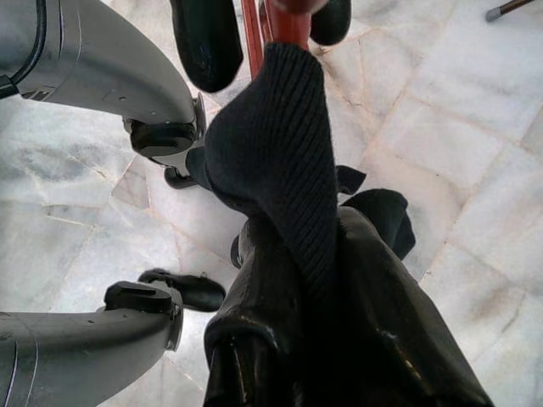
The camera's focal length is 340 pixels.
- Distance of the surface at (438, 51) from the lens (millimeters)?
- Close to 807 mm.
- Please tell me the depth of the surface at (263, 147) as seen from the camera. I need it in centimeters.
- It's roughly 6.4 cm from the lens.
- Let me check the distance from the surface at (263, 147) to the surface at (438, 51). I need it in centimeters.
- approx 90.9 cm
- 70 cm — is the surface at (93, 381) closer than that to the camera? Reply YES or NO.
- YES
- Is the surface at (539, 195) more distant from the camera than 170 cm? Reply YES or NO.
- NO
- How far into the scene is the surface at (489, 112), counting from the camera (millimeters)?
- Somewhere near 786 mm.
